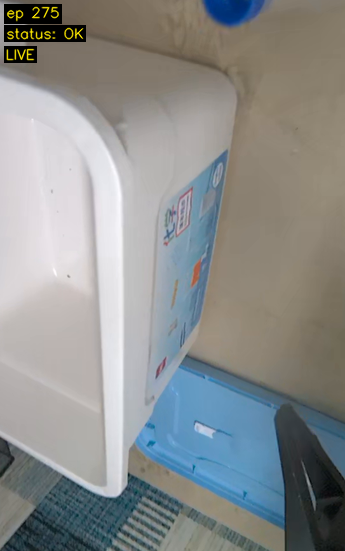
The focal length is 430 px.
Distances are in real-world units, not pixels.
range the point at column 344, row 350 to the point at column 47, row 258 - 31 cm.
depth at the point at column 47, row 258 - 50 cm.
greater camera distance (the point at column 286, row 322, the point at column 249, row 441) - The point at column 249, row 441.
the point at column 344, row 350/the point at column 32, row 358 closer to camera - The point at column 344, row 350.
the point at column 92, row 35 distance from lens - 33 cm.
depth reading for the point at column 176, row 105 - 23 cm.
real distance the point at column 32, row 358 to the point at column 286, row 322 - 24 cm.
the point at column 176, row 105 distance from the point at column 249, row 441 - 42 cm.
